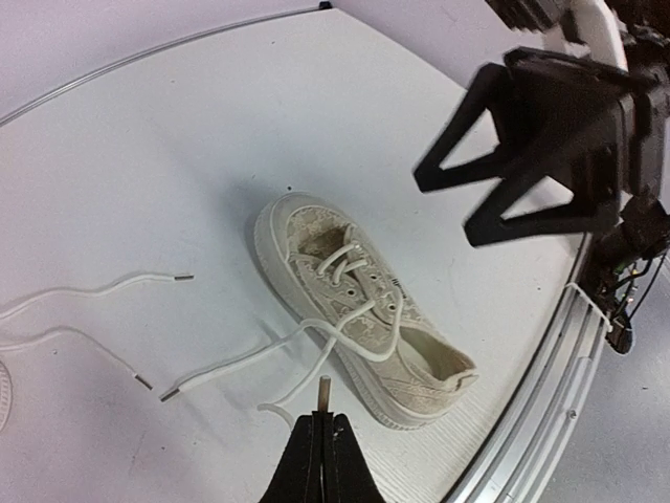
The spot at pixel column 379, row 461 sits 10.5 inches from the camera.
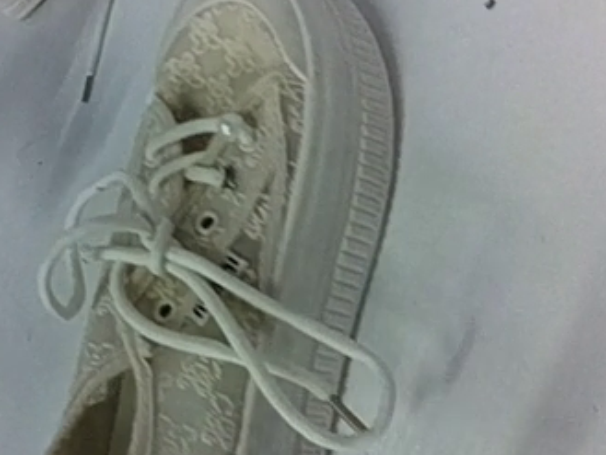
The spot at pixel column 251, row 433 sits 7.5 inches from the camera.
